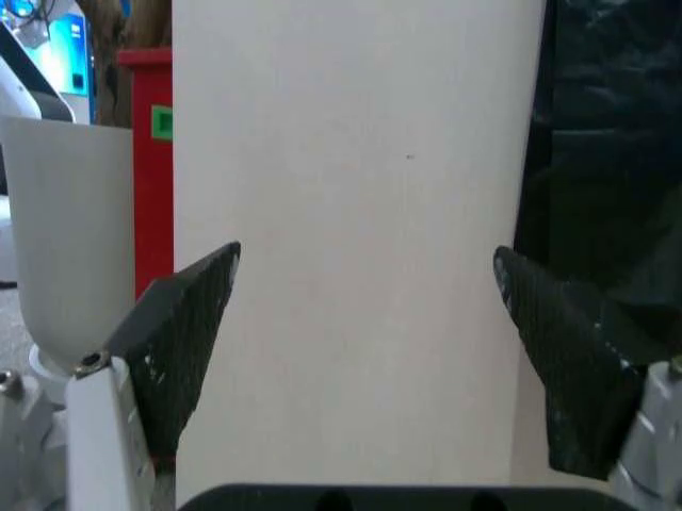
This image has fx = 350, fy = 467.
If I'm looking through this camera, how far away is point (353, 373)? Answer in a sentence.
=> Seen from the camera, point (353, 373) lies at a depth of 40.8 centimeters.
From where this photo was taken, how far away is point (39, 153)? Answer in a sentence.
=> The estimated depth of point (39, 153) from the camera is 60.4 centimeters.
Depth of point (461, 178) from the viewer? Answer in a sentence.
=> The distance from the camera to point (461, 178) is 36.0 centimeters.
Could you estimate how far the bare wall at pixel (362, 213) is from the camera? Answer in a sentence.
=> The depth of the bare wall at pixel (362, 213) is 38.1 centimeters.
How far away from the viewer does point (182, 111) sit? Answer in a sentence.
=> Relative to the camera, point (182, 111) sits at a depth of 39.5 centimeters.
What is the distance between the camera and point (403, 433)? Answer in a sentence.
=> Point (403, 433) lies at roughly 40.9 centimeters from the camera.
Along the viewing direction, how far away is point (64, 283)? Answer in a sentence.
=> The distance from the camera to point (64, 283) is 65.1 centimeters.
